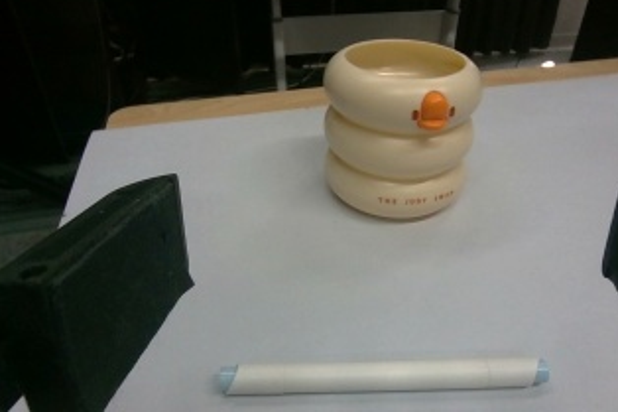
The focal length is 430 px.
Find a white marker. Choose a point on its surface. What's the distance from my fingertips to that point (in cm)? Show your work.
Where the fingertips would meet: at (391, 204), depth ≈ 11.4 cm
White marker: at (382, 375), depth ≈ 19.6 cm
Forward = object depth − fingertip depth = 19.6 − 11.4 = 8.2 cm
Right of the fingertips ≈ 0.3 cm
Down from the fingertips ≈ 8.4 cm
Distance = √(forward² + right² + down²) = √(8.2² + 0.3² + 8.4²) = 11.7 cm
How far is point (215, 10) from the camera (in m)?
1.59
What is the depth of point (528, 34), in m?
2.54
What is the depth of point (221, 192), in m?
0.32
